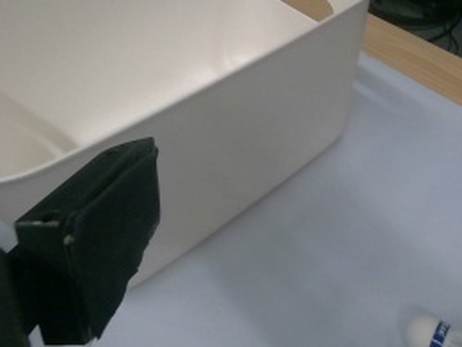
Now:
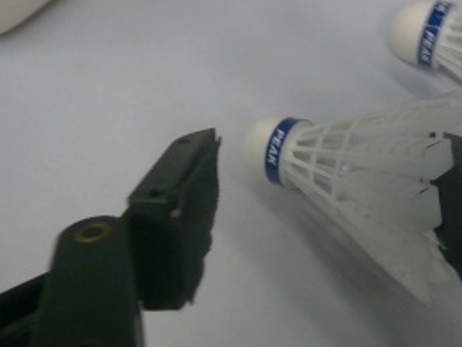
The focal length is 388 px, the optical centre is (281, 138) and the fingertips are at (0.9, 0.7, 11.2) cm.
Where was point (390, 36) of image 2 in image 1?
[405, 335]
